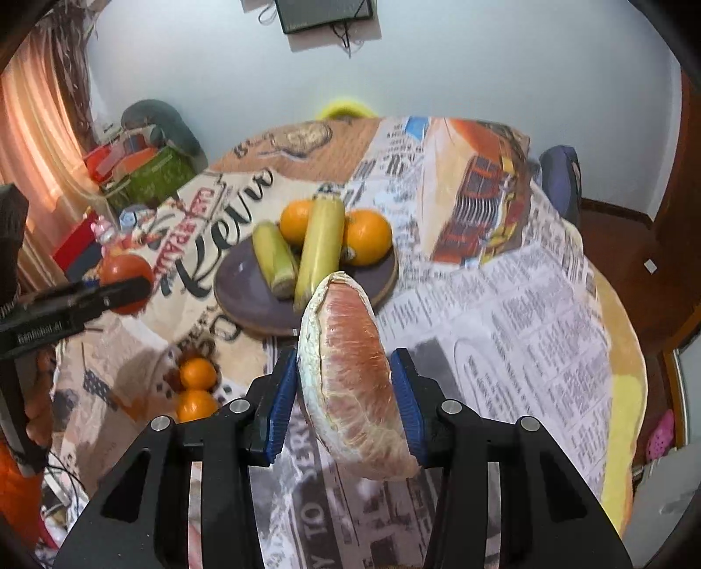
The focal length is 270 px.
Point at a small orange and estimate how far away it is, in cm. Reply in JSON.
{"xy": [368, 232], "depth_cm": 25.7}
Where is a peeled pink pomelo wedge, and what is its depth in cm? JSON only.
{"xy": [341, 362], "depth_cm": 10.1}
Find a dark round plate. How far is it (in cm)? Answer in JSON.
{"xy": [244, 297], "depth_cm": 26.3}
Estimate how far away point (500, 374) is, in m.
0.18
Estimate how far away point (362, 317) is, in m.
0.12
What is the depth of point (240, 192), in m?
0.40
